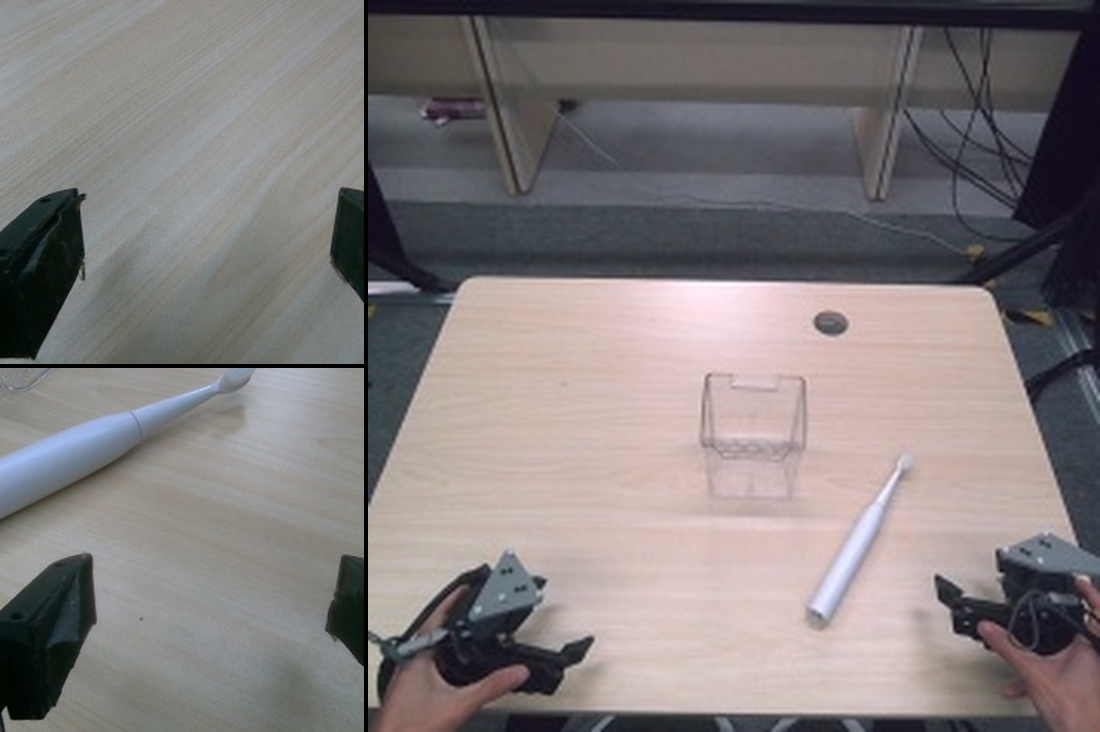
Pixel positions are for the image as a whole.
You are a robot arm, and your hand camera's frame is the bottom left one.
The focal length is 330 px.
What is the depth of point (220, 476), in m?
0.175
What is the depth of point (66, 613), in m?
0.077
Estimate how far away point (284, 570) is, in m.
0.146
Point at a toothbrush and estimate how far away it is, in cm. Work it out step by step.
Pixel: (21, 459)
Opposite edges: (42, 441), (63, 486)
Apparent size = sqrt((63 - 42)^2 + (486 - 441)^2) = 50 px
Actual size ≈ 2.3 cm
Depth = focal length * actual size / apparent size = 330 * 2.3 / 50 = 15.2 cm
